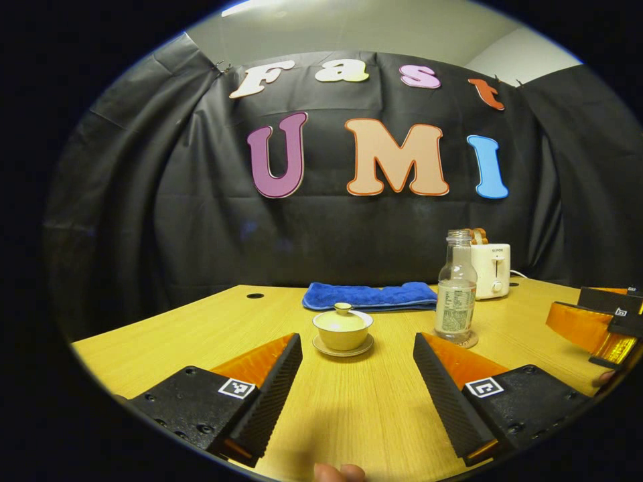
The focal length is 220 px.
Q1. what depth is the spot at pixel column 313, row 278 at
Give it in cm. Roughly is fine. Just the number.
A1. 70

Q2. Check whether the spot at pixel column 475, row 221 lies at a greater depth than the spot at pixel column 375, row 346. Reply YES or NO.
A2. YES

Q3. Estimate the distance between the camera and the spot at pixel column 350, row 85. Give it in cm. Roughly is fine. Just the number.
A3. 63

